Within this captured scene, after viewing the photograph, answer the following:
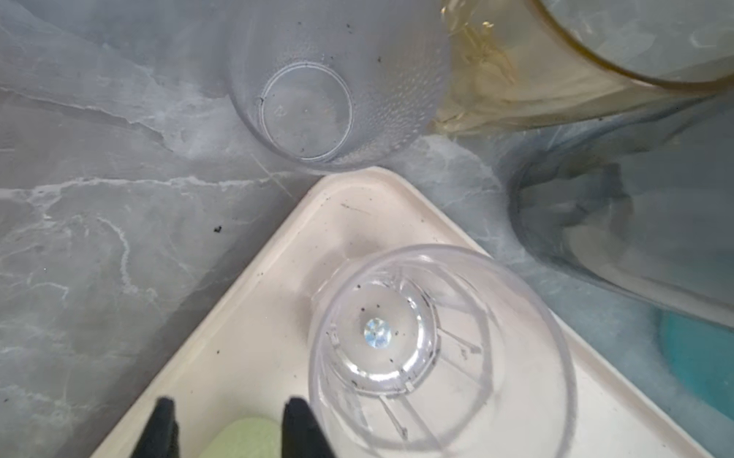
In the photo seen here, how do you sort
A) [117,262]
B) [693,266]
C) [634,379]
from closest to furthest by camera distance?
[693,266] → [117,262] → [634,379]

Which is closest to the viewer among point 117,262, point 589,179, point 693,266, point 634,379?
point 693,266

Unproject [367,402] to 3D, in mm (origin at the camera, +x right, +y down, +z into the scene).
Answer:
(-4, 77, 265)

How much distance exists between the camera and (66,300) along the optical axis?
0.233m

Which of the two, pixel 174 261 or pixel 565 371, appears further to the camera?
pixel 174 261

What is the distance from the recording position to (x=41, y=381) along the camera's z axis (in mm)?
231

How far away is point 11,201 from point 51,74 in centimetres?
6.9

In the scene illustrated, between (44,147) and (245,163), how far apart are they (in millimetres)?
110

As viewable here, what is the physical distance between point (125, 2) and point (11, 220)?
0.129m

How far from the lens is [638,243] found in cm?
19.8

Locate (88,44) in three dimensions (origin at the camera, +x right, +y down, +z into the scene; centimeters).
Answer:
(-15.1, -9.4, 23.3)

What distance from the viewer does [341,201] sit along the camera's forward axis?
26.1cm

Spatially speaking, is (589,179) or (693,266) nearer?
(693,266)

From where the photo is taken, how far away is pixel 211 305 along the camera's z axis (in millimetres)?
250

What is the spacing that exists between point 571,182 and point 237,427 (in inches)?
7.22

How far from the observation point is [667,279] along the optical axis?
19.4 centimetres

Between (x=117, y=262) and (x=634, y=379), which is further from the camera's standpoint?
(x=634, y=379)

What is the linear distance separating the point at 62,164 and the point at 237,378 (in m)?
0.139

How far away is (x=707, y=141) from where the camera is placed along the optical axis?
0.164 meters

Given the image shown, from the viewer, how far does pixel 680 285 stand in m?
0.188

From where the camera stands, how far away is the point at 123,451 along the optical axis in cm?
23.7

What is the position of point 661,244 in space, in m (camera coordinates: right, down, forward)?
(0.087, 0.002, 0.186)

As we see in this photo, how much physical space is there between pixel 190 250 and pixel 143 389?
2.73 inches
